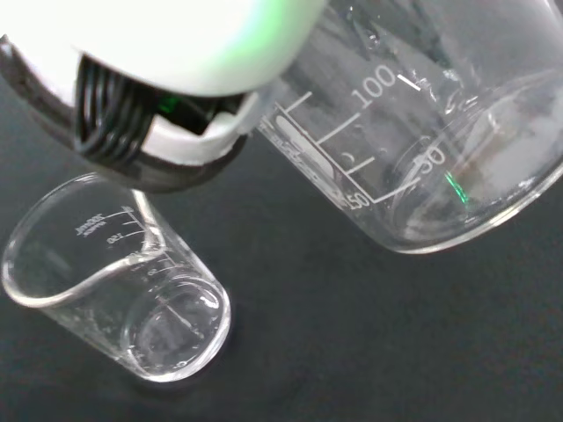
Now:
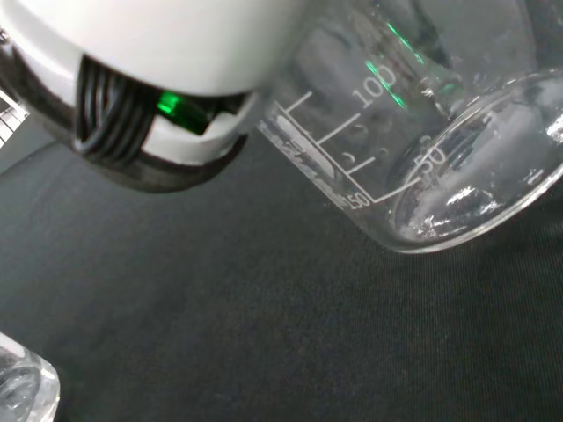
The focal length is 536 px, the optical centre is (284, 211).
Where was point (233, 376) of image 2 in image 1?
[398, 338]
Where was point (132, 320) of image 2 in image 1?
[287, 264]
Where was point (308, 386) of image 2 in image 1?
[464, 362]
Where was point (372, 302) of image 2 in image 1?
[513, 316]
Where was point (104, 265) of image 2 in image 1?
[240, 201]
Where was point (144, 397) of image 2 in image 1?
[317, 333]
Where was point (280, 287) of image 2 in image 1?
[431, 280]
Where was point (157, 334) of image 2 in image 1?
[317, 284]
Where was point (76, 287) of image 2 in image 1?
[213, 213]
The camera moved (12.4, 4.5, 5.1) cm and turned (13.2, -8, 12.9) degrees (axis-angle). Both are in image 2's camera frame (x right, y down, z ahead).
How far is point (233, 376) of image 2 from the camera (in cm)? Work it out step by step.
In image 1: (398, 338)
Lens distortion: small
Without the rotation = (398, 338) rotated by (-13.2, 8, -12.9) degrees = (537, 444)
Parallax in x = 537 - 233 = 304 px
Pixels from centre = 537 - 284 = 253 px
Depth = (focal length * move right - pixels from centre * move ahead) / parallax = (536 * 12.4 - 253 * 5.1) / 304 = (6646.4 - 1290.3) / 304 = 5356.1 / 304 = 17.6 cm
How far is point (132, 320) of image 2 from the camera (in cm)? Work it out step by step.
In image 1: (287, 264)
Lens distortion: small
Without the rotation = (287, 264) rotated by (-13.2, 8, -12.9) degrees = (391, 384)
Parallax in x = 391 - 132 = 259 px
Pixels from centre = 391 - 284 = 107 px
Depth = (focal length * move right - pixels from centre * move ahead) / parallax = (536 * 12.4 - 107 * 5.1) / 259 = (6646.4 - 545.7) / 259 = 6100.7 / 259 = 23.6 cm
